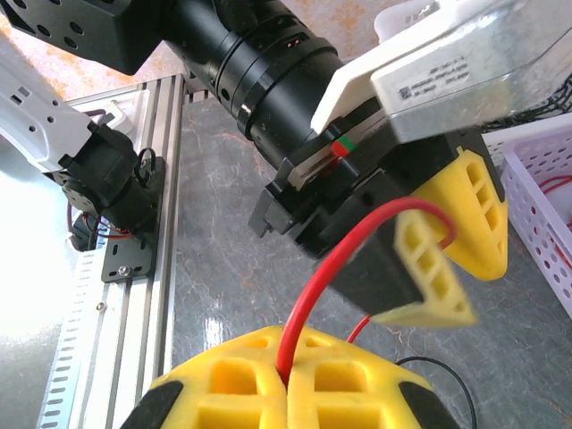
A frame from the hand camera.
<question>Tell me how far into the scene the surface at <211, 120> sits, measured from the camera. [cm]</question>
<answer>57.4 cm.</answer>
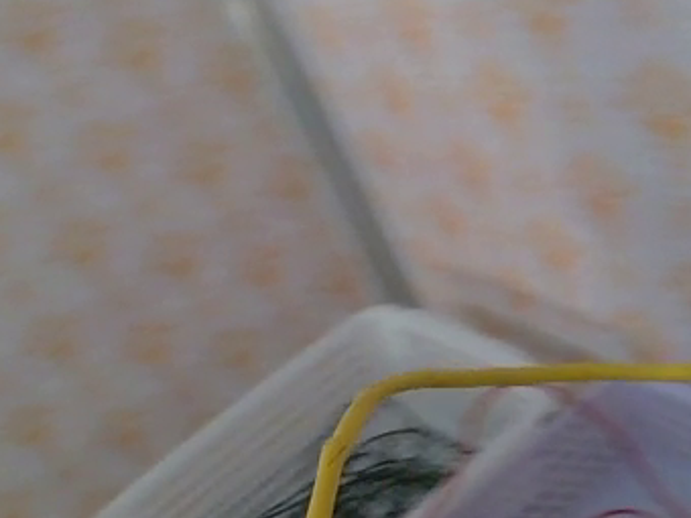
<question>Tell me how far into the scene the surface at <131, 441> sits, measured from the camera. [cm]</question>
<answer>81.1 cm.</answer>
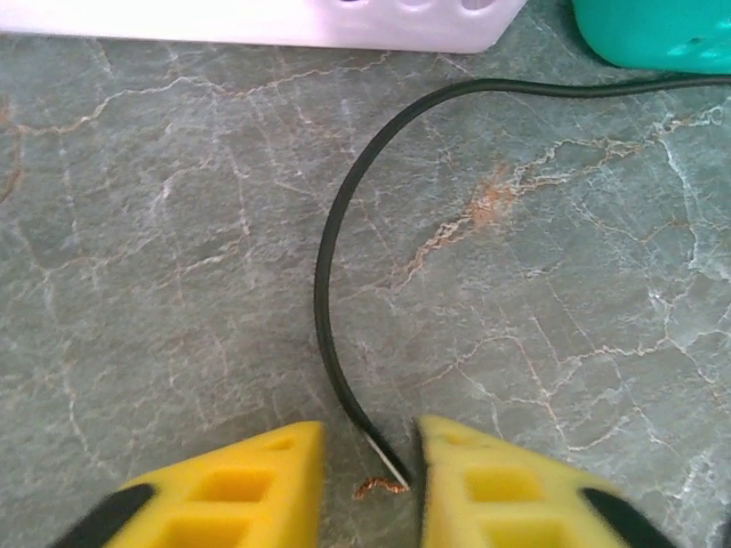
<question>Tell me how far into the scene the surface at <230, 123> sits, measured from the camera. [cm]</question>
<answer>10.9 cm.</answer>
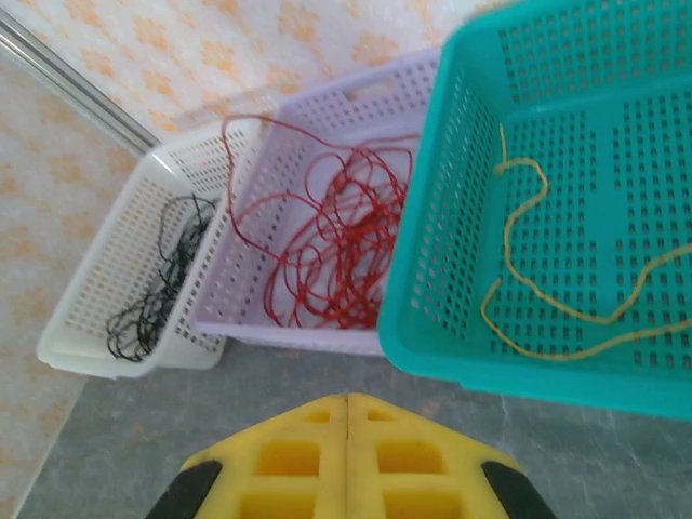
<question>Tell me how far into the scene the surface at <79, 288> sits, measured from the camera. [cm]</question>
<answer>56.9 cm.</answer>
